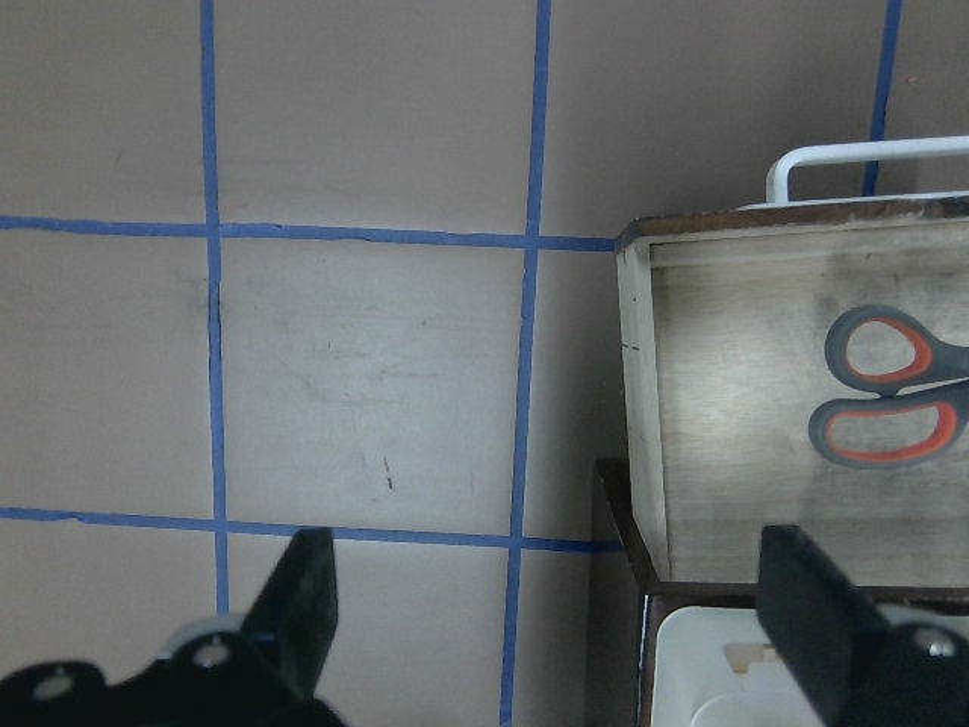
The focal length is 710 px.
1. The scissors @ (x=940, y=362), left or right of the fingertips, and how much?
243mm right
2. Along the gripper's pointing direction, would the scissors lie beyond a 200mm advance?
yes
